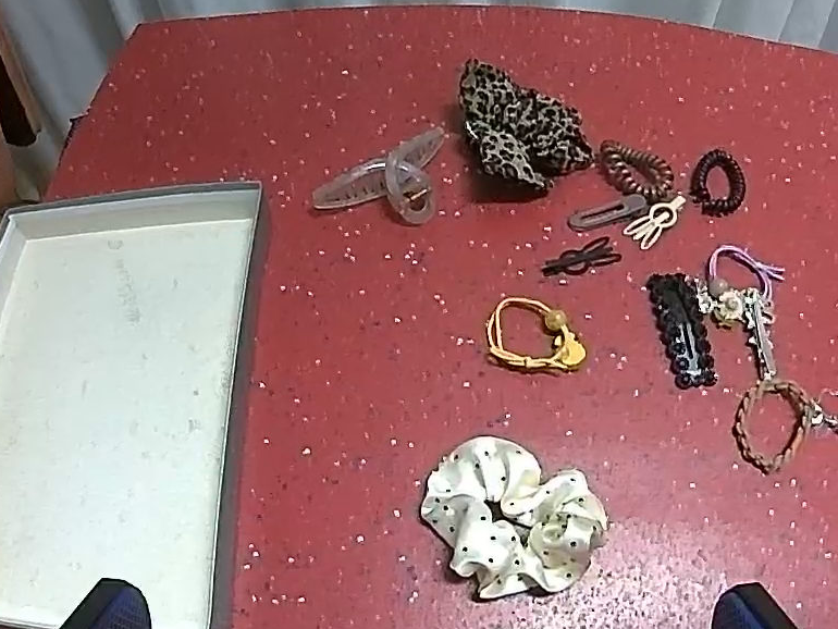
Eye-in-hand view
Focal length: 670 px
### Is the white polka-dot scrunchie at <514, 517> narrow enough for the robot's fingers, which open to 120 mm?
Yes.

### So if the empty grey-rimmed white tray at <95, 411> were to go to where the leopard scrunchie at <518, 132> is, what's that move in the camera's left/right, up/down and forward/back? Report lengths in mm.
Right by 270 mm / up by 192 mm / forward by 52 mm.

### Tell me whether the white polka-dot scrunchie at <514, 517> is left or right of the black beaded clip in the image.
Left.

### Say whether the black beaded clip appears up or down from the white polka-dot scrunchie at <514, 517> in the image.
Up.

